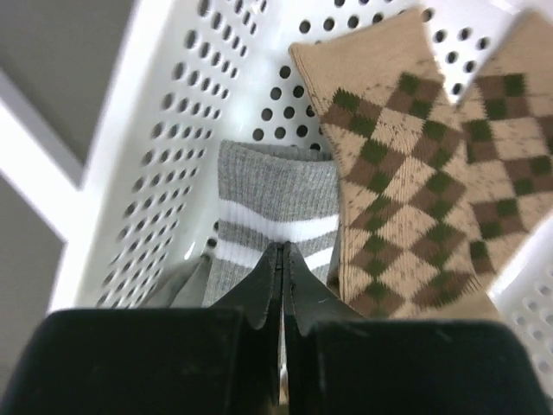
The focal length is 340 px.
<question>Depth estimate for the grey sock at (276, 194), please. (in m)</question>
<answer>Approximately 0.134 m</answer>
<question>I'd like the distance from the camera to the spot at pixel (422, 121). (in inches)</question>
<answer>Approximately 6.7 in</answer>
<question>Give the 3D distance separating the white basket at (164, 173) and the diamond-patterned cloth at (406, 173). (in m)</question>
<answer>Approximately 0.120 m</answer>
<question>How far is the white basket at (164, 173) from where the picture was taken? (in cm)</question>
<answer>Approximately 14.8 cm</answer>
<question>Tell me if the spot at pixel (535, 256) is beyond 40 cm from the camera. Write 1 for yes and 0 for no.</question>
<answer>0</answer>
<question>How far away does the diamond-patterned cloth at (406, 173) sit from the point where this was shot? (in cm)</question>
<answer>Approximately 17.6 cm</answer>
